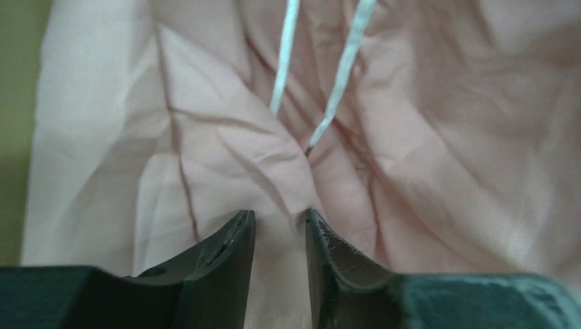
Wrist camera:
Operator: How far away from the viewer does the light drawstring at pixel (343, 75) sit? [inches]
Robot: roughly 5.5 inches
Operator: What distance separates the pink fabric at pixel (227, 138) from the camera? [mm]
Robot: roughly 123 millimetres
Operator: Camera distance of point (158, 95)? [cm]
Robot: roughly 10.7 centimetres
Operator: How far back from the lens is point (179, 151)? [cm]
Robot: roughly 12.1 centimetres
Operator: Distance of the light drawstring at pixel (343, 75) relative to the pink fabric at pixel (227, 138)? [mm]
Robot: roughly 63 millimetres
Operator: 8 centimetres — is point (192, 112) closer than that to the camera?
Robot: no
